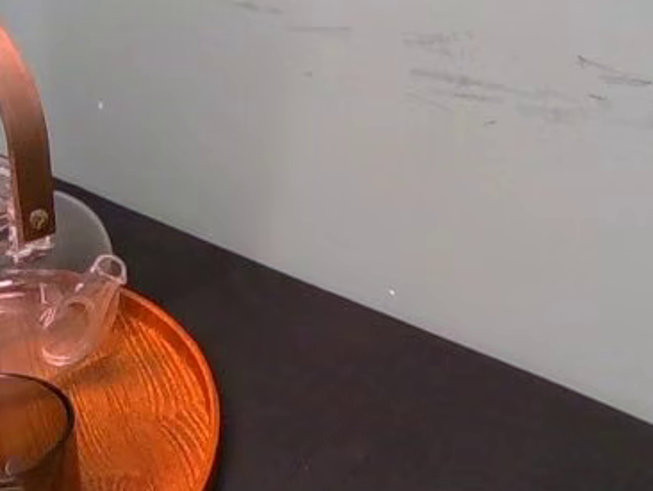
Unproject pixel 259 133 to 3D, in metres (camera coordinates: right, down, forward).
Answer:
(-0.046, -0.078, 0.512)

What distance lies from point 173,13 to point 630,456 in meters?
0.425

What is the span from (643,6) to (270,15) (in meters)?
0.235

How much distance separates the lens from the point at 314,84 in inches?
18.70

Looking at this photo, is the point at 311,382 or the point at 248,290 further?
the point at 248,290

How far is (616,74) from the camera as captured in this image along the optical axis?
1.191 feet

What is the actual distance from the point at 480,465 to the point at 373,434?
0.187 feet

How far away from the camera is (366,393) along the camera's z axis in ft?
1.285

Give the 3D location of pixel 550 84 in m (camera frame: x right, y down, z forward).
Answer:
(0.122, -0.086, 0.384)

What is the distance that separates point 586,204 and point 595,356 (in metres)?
0.092

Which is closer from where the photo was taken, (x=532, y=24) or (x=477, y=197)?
(x=532, y=24)

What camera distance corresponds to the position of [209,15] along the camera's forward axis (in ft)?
1.678

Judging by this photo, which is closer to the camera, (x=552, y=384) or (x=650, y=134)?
(x=650, y=134)

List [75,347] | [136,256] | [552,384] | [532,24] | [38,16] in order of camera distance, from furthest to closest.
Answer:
[38,16] > [136,256] > [552,384] > [532,24] > [75,347]

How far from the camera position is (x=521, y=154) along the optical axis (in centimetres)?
40.3

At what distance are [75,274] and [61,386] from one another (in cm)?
6.4

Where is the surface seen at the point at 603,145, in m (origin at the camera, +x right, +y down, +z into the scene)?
(0.149, -0.053, 0.375)

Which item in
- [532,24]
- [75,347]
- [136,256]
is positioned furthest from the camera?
[136,256]

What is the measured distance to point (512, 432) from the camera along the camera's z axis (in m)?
0.368

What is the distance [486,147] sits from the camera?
41.5 centimetres

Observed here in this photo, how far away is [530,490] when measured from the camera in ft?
1.073

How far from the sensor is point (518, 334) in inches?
17.02

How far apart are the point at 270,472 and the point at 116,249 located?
0.877 feet
